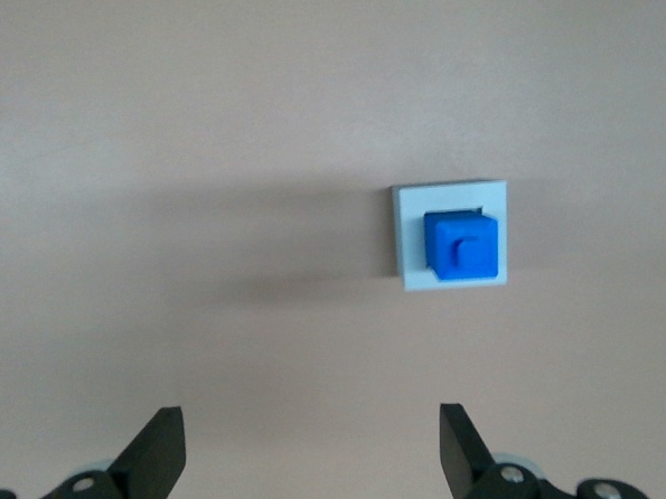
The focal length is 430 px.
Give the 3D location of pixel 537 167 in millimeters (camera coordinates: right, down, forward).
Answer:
(208, -83, 431)

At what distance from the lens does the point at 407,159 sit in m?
0.439

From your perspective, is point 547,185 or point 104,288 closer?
point 547,185

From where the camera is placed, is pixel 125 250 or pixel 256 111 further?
pixel 125 250

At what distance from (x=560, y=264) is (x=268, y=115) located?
0.341 metres

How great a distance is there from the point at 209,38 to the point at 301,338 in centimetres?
32.5

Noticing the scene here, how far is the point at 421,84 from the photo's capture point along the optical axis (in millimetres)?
426

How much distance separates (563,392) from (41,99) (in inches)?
25.27

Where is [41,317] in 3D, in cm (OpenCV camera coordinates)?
(-33.2, 7.7, 49.4)

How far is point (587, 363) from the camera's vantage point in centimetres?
46.3

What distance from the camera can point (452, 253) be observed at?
328 mm

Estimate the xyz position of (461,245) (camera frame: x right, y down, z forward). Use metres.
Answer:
(0.096, -0.003, 0.321)

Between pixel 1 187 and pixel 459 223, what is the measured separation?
47.8cm

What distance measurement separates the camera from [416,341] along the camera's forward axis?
47.1 centimetres

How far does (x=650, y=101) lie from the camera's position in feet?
1.359

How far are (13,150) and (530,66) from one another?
0.538m

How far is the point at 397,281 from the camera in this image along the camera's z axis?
0.461 m

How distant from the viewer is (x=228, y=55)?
433 millimetres

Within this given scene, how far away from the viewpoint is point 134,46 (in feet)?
1.431

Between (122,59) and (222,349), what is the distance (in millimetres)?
321
